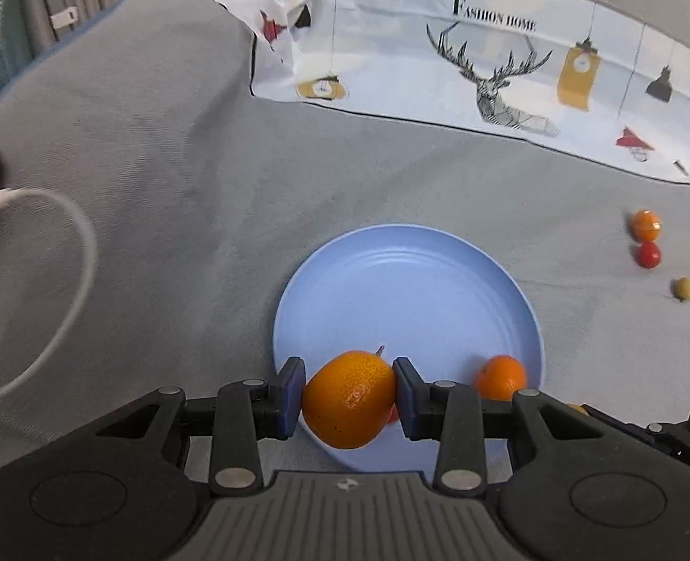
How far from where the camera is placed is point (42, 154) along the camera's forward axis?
0.155 metres

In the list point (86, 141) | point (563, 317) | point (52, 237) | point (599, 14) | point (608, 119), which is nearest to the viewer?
point (52, 237)

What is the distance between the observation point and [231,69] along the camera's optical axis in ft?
0.988

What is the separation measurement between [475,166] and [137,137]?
1.094ft

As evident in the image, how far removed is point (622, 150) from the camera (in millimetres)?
442

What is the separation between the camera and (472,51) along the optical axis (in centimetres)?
46.5

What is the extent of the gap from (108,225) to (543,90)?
586mm

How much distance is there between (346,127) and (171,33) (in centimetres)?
21.7

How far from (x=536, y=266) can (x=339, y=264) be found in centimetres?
18.8

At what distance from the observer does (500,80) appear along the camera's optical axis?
1.579 ft

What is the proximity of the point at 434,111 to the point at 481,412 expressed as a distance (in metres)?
0.437

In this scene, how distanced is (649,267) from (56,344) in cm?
51.8

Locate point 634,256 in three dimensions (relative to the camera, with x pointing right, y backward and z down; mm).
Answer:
(328, -345, -25)

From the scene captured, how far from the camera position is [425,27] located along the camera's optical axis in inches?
17.61

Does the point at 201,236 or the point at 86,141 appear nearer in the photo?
the point at 86,141

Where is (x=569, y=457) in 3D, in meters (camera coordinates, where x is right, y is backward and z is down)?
(0.044, -0.060, 0.035)

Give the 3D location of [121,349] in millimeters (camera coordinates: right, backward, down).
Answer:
(-134, -200, 42)

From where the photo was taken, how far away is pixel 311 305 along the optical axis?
0.909 feet

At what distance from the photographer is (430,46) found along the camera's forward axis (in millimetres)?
469

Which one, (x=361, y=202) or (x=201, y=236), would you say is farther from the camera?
(x=361, y=202)

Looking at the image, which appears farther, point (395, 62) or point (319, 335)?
point (395, 62)

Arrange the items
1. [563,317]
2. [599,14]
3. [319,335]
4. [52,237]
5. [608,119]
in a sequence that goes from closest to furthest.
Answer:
[52,237]
[319,335]
[563,317]
[599,14]
[608,119]

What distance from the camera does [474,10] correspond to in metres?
0.414
